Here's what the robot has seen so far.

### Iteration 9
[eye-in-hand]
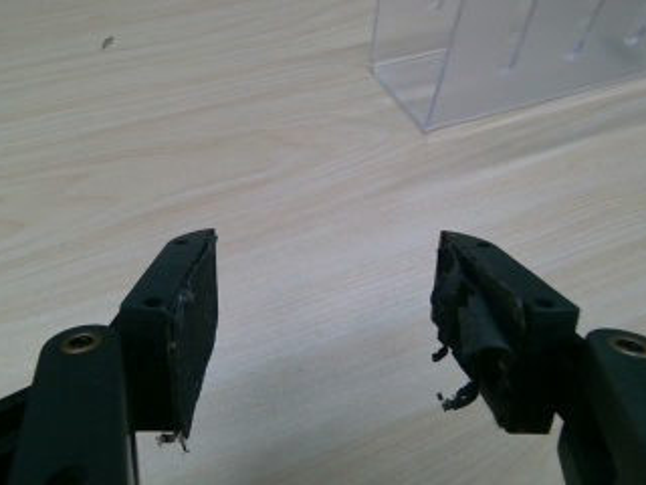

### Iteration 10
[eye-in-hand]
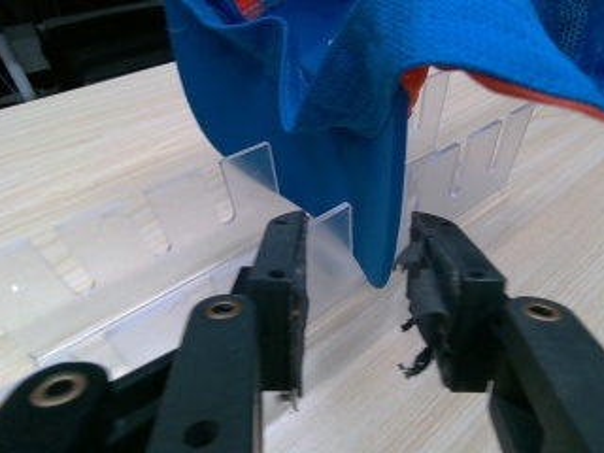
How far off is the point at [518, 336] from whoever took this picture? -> 6.3 centimetres
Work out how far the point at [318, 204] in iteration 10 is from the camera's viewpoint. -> 20.7 centimetres
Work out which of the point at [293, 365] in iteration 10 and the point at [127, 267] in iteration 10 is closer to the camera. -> The point at [293, 365] in iteration 10
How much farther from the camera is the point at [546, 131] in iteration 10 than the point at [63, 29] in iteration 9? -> 4.9 centimetres
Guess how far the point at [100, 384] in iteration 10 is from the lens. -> 5.9 centimetres
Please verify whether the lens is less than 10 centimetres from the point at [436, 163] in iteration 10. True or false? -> False
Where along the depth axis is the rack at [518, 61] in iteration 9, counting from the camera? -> 21.7 centimetres
